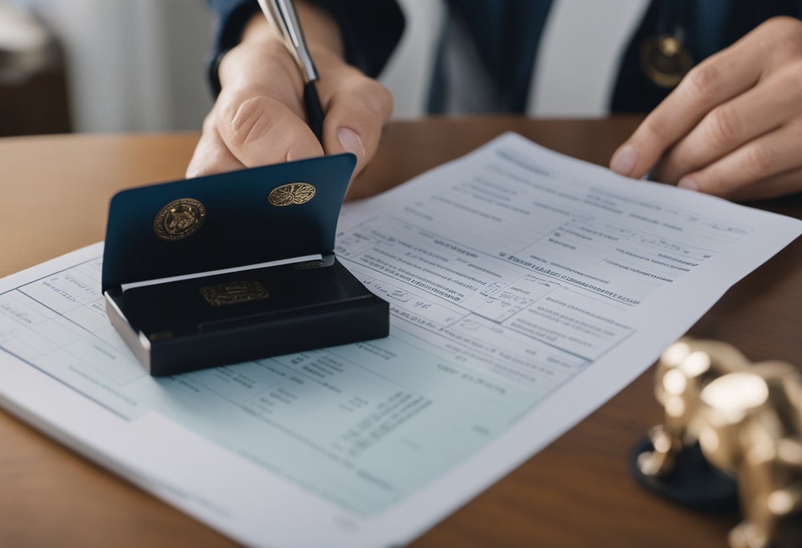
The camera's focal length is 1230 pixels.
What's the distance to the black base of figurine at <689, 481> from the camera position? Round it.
39 centimeters.

